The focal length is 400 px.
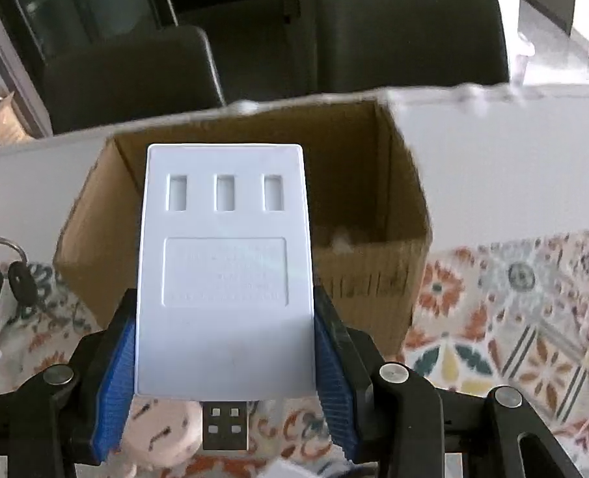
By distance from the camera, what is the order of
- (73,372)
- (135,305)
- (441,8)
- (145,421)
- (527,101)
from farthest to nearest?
(441,8)
(527,101)
(145,421)
(135,305)
(73,372)

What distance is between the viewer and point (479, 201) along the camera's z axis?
1.343 feet

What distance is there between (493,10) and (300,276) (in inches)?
29.61

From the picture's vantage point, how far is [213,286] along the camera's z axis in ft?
0.337

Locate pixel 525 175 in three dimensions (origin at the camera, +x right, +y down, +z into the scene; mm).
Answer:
(282, -66, 422)

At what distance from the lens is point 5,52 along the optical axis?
4.102 feet

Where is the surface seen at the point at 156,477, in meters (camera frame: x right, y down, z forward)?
(-0.100, 0.197, 0.269)

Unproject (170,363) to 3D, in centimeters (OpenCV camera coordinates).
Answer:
(-3.1, 3.3, 9.7)

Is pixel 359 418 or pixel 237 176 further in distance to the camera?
pixel 237 176

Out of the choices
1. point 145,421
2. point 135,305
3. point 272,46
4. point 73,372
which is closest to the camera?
point 73,372

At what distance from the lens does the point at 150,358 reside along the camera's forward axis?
0.318ft

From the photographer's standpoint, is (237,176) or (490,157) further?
(490,157)

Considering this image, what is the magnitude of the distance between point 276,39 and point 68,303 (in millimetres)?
2278

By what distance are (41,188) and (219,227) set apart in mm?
563

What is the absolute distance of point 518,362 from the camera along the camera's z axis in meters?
0.295

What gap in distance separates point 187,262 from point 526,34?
2.980 meters

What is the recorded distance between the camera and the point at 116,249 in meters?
0.306

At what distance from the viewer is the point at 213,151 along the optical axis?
112 millimetres

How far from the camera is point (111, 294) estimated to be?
23.8 cm

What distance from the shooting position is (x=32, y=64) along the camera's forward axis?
1379 millimetres

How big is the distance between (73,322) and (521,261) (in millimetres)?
460

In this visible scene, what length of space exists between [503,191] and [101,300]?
41.5cm

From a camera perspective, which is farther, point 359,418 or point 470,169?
point 470,169
